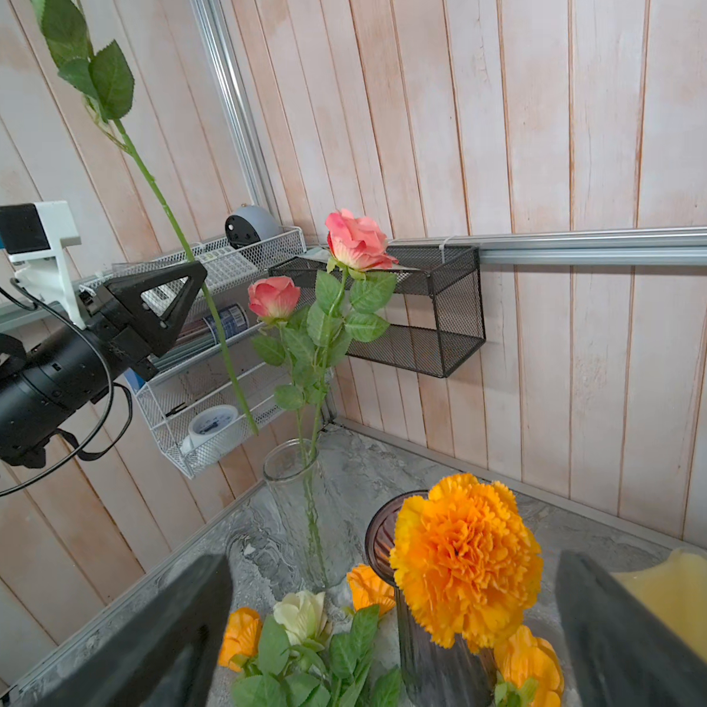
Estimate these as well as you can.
width (the cream bloom at <299, 612>):
6.0 cm
the cream bloom at <299, 612> distance from lens:
49.3 cm
